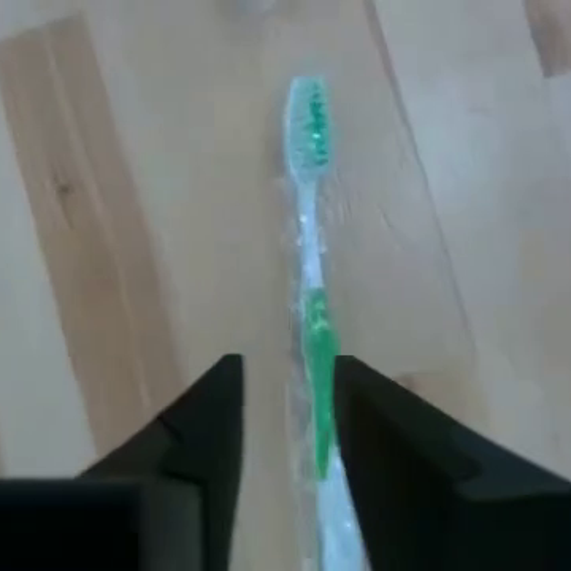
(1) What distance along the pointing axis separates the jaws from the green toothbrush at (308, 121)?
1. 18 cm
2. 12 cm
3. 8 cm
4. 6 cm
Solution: 3
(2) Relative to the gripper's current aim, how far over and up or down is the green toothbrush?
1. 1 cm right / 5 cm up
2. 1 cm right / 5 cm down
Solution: 1
